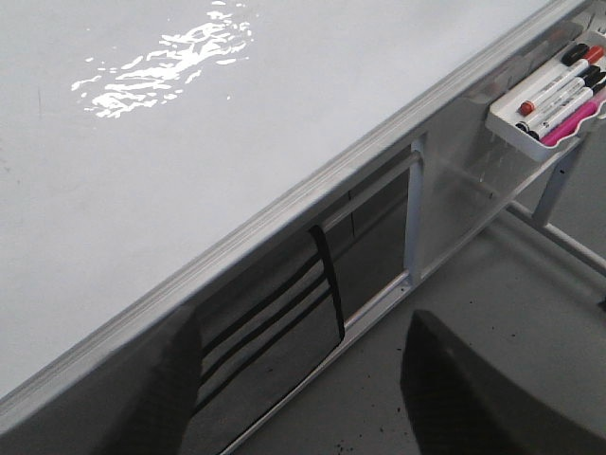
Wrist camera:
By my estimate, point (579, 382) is 98cm from the camera.
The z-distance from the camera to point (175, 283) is 30cm.
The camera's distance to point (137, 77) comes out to 27cm.
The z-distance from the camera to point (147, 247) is 29cm.
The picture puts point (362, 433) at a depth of 98cm.
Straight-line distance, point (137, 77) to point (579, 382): 107cm.
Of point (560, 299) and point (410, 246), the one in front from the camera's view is point (410, 246).
